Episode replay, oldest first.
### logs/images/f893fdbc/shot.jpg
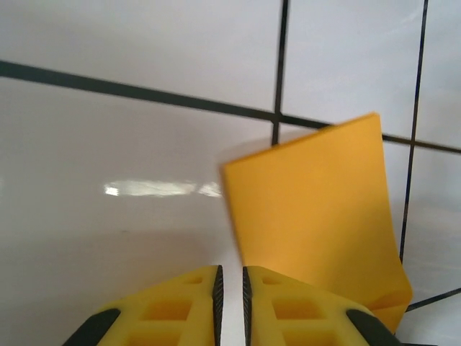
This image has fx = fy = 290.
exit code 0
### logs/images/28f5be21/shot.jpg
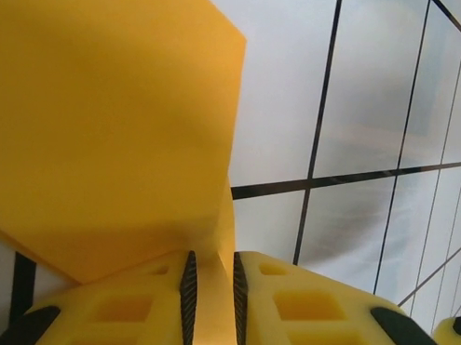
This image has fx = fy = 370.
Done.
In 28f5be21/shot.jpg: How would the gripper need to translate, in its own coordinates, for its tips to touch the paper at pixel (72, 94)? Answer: Left by 2.6 centimetres / up by 4.9 centimetres / back by 0.6 centimetres
